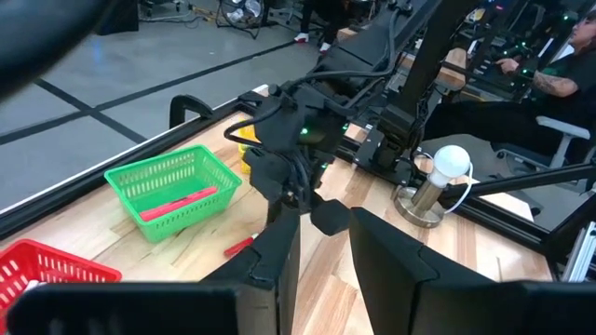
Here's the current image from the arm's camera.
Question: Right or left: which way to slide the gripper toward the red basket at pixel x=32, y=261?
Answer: For the red basket at pixel x=32, y=261, it's left.

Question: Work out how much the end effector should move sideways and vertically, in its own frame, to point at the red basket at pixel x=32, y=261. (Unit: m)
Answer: The gripper should go 0.286 m to the left and 0.138 m down.

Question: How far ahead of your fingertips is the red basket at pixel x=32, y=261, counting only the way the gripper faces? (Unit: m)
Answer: 0.159 m ahead.

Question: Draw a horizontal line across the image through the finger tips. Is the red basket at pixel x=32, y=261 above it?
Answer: No.

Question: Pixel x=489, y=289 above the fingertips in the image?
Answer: No.

